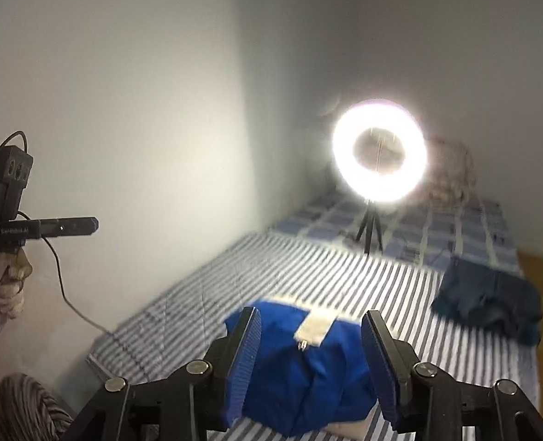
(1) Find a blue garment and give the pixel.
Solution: (305, 375)
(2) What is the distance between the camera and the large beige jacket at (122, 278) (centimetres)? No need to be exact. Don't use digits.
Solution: not in frame
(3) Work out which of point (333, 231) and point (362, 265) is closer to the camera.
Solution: point (362, 265)
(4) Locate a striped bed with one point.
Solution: (421, 288)
